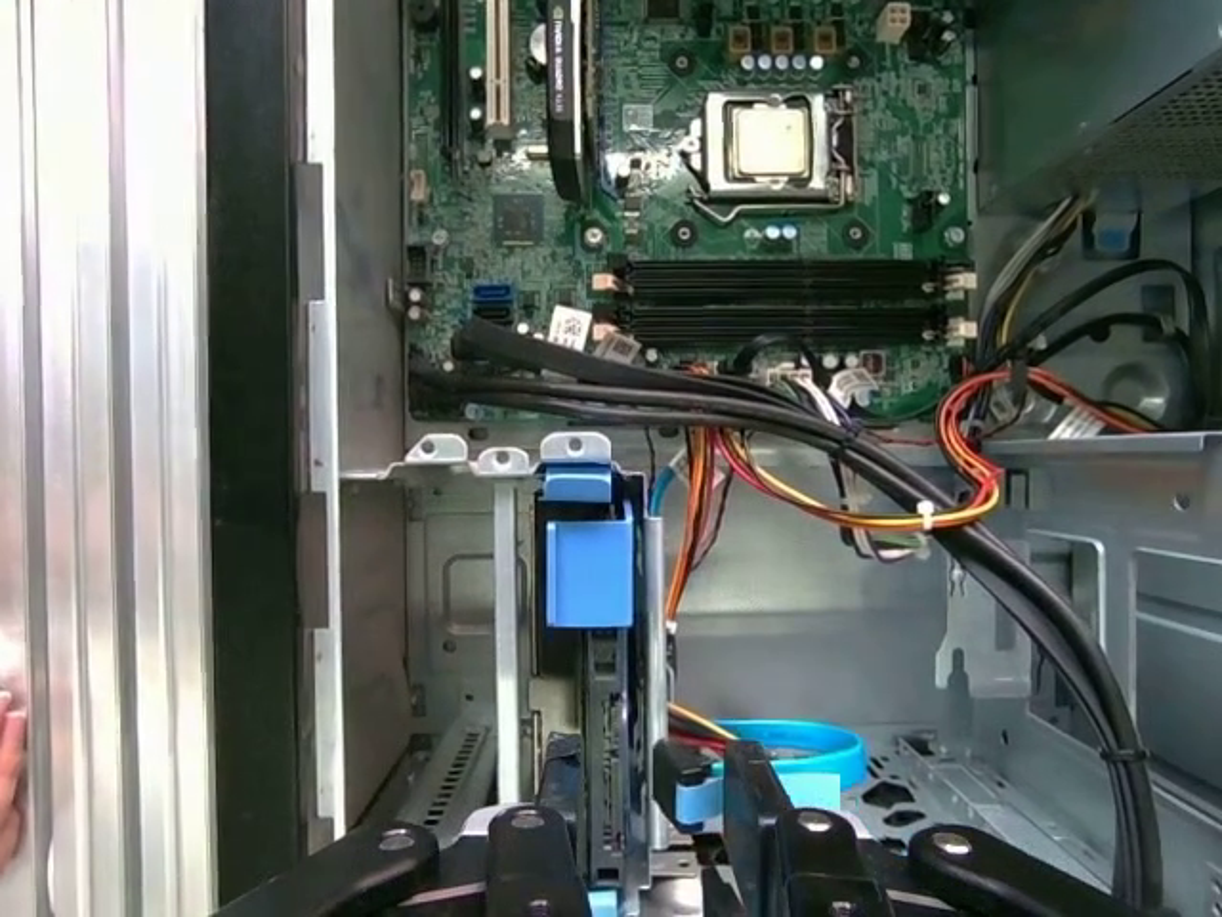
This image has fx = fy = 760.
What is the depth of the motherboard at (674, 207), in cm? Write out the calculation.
Physical span: about 24.6 cm
Edge pixels: (405, 207), (969, 207)
Span in the image = 969 - 405 = 564 px
Distance from the camera = focal length * physical span / span in the image = 760 * 24.6 / 564 = 33.1 cm
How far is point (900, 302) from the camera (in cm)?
32.6
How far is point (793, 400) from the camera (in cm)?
27.5
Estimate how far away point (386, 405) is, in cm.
29.8
